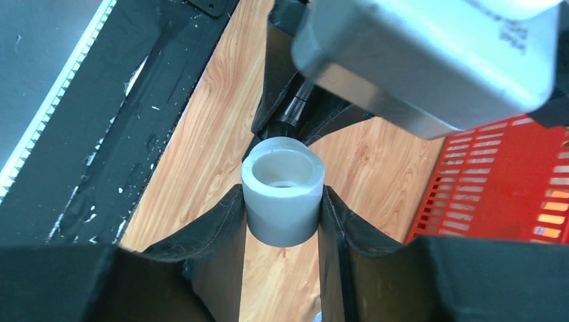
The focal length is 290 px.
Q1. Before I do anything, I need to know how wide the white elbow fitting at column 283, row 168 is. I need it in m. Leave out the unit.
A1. 0.031

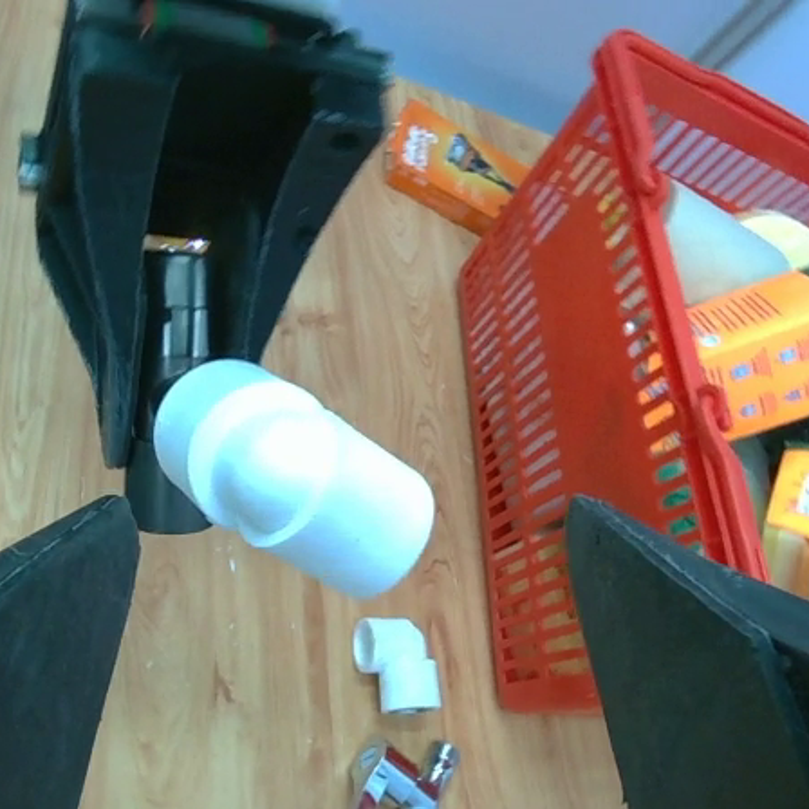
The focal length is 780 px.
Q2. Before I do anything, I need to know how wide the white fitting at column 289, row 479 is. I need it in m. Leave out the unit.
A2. 0.033

